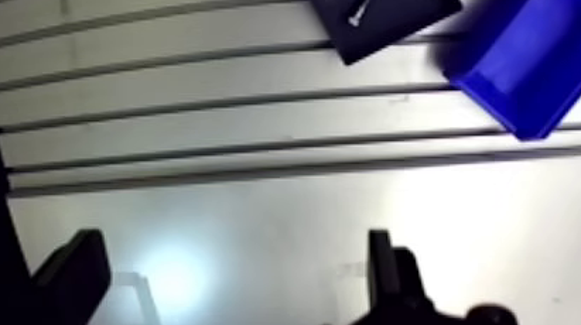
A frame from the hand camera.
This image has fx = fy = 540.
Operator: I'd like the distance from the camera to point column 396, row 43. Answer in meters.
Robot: About 0.519m
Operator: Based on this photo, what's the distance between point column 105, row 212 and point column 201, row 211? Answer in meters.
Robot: About 0.114m
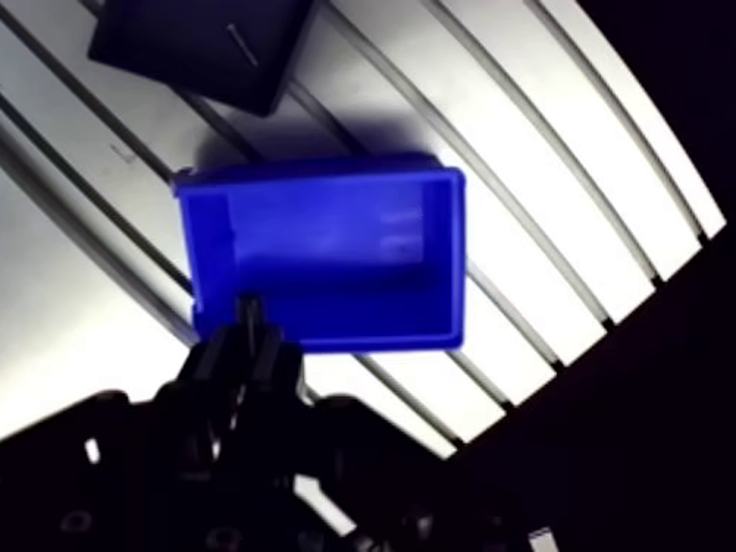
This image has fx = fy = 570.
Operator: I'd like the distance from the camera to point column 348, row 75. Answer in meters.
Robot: About 0.334m
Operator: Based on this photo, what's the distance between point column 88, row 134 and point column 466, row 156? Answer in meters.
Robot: About 0.256m
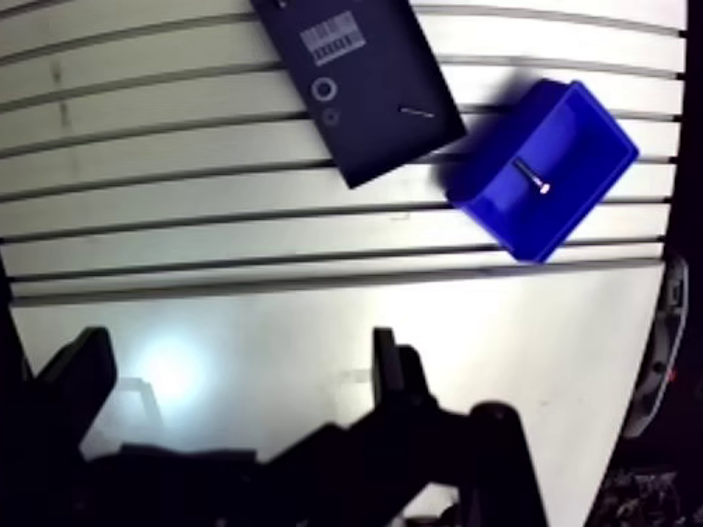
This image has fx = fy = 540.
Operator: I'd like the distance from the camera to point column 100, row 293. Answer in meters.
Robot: About 0.559m
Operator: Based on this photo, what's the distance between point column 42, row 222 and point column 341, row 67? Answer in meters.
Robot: About 0.359m
